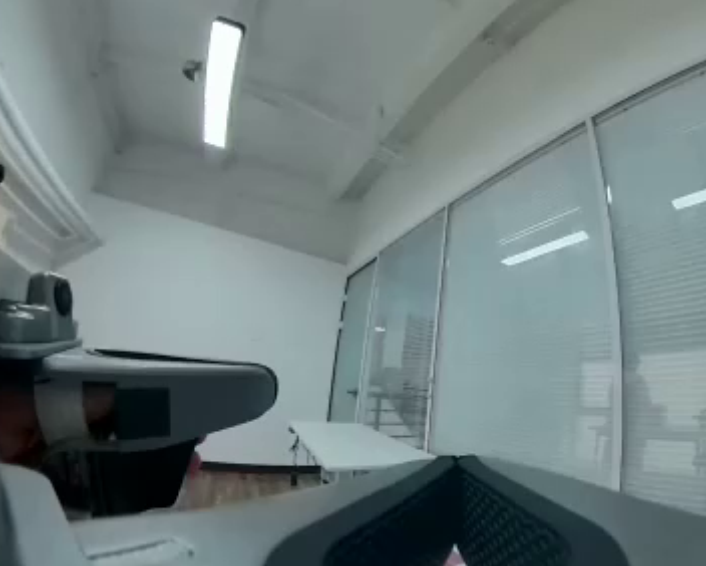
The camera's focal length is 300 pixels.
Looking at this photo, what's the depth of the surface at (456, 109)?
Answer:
Approximately 221.5 cm.
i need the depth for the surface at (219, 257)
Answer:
Approximately 333.6 cm.
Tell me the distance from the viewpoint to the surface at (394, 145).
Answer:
Approximately 297.8 cm.
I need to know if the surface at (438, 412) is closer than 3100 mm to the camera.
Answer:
Yes.
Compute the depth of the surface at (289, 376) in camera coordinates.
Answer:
Approximately 321.1 cm.
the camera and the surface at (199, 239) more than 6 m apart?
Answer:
No.
